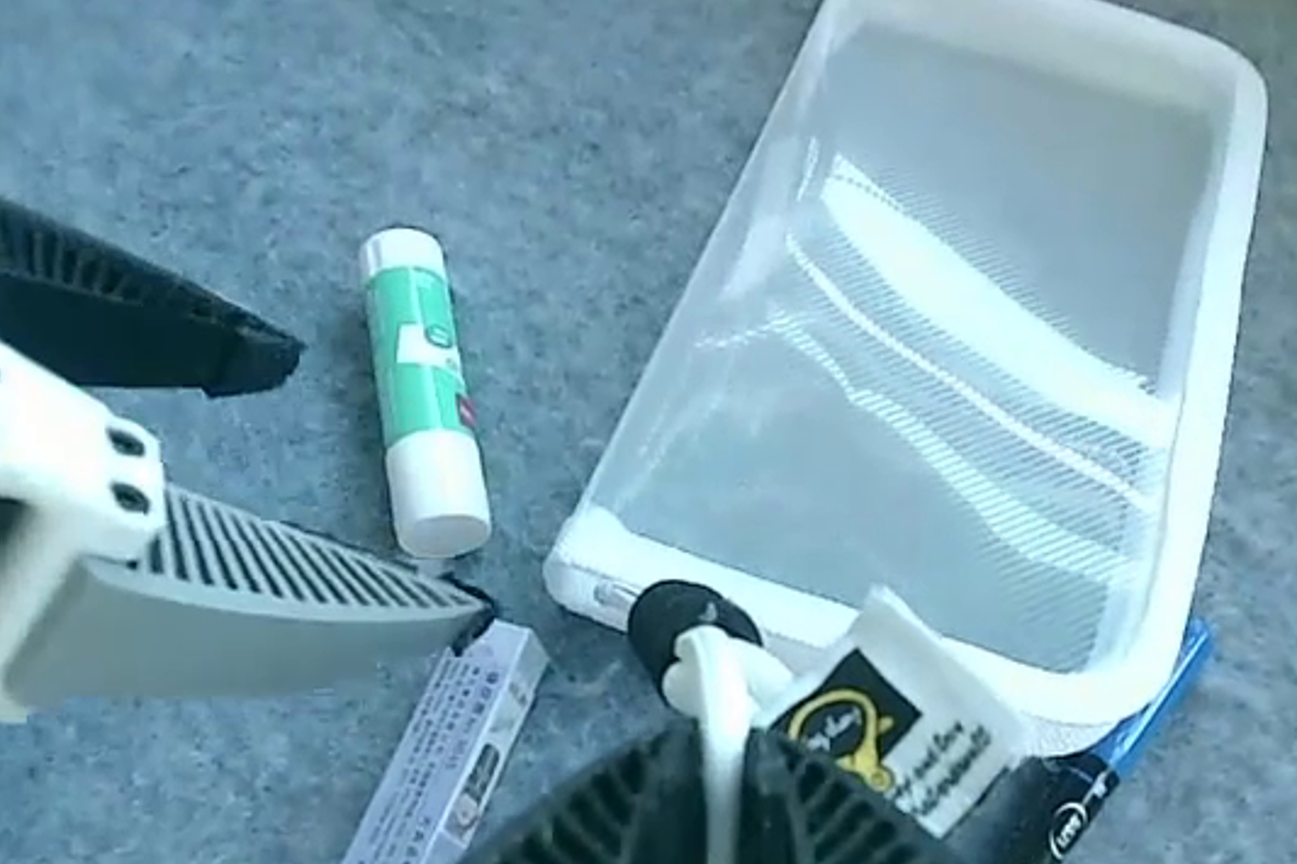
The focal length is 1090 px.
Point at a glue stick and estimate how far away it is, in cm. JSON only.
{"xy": [422, 395], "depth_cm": 24.5}
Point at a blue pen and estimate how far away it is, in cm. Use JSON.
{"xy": [1120, 745], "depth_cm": 22.5}
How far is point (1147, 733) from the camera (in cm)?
22.8
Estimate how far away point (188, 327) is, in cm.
19.4
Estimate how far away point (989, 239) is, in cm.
29.2
